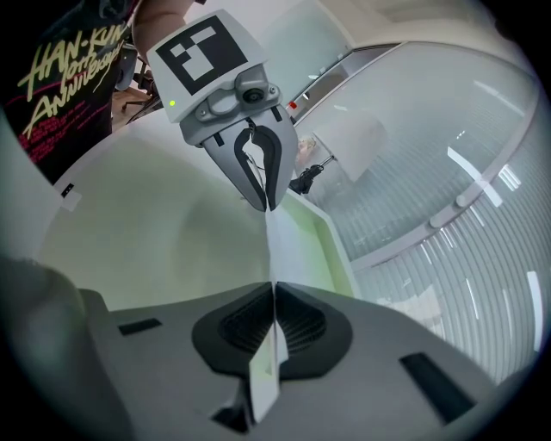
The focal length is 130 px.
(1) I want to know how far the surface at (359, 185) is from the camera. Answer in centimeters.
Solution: 37.1 centimeters
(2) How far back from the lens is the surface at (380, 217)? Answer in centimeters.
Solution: 29.7 centimeters
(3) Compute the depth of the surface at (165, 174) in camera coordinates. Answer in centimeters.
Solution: 14.1 centimeters
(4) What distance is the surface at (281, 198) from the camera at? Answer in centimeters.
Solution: 14.5 centimeters
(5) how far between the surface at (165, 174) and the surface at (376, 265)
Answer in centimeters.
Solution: 45.9 centimeters
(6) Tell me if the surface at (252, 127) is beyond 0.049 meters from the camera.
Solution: yes
